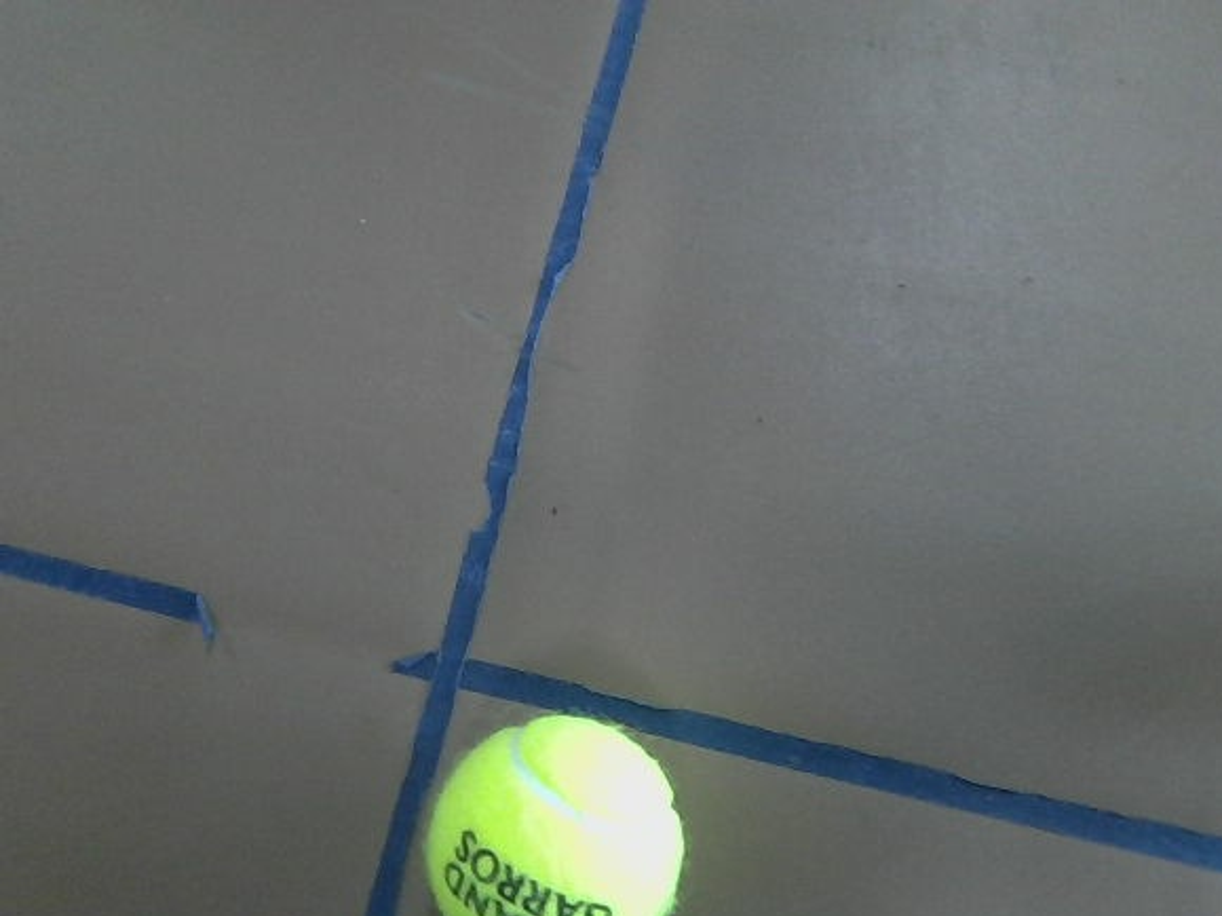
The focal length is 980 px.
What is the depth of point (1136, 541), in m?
0.306
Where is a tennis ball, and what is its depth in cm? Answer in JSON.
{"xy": [556, 843], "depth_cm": 24.3}
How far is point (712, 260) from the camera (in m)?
0.337
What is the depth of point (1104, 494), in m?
0.309
